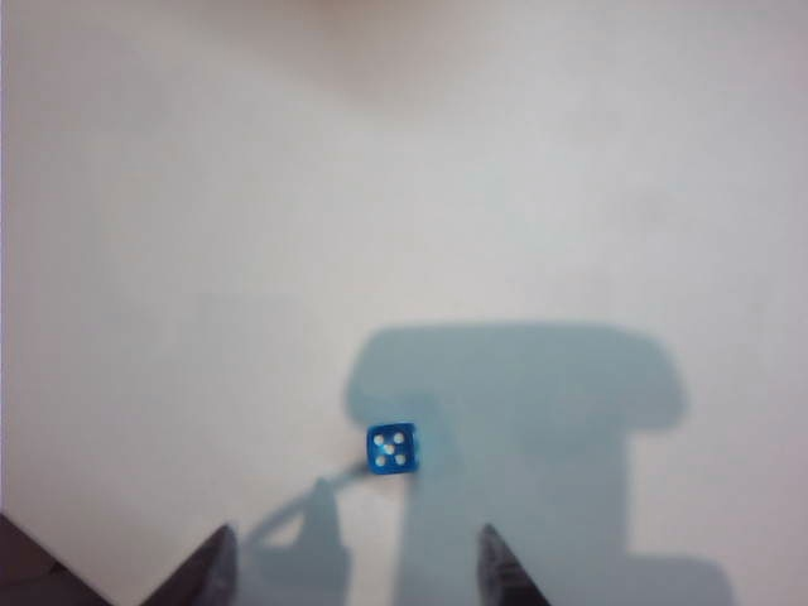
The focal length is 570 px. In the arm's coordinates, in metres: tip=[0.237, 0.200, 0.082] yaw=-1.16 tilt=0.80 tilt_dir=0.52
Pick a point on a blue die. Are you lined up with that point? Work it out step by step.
Blue die: at (393, 447)
Where the gripper would land if lowered vertically: (399, 498)
Gap right in the image: about 0.000 m
Gap up in the image: about 0.013 m
Image right, in the arm's axes = (cos(yaw), sin(yaw)) = (cos(-1.16), sin(-1.16)) = (0.399, -0.917)
Image up, in the arm's axes = (-sin(yaw), cos(yaw)) = (0.917, 0.399)
Move = gap right * image right + gap up * image up = 0.000 * (0.399, -0.917) + 0.013 * (0.917, 0.399) = (0.012, 0.005) m
Goal = tip + move = (0.237, 0.200) + (0.012, 0.005) = (0.249, 0.205) m
Length of the move = sqrt(0.012^2 + 0.005^2) = 0.013 m
Lined up (within 0.02 m)? 0.013 < 0.02, so yes
